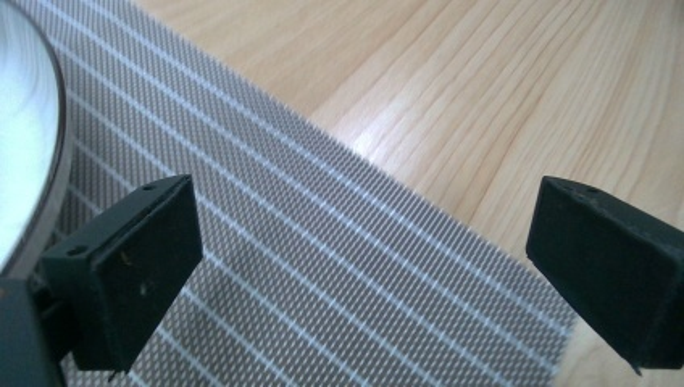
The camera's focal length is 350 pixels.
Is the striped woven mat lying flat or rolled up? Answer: Lying flat
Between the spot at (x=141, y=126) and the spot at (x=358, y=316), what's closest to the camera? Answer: the spot at (x=358, y=316)
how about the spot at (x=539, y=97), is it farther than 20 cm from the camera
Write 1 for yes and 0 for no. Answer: 0
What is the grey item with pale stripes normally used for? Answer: Protecting a table during meals
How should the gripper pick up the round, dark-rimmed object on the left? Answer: Grip its rim gently and keep it level
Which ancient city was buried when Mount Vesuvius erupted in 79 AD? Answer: The Roman city of Pompeii was buried by the eruption.
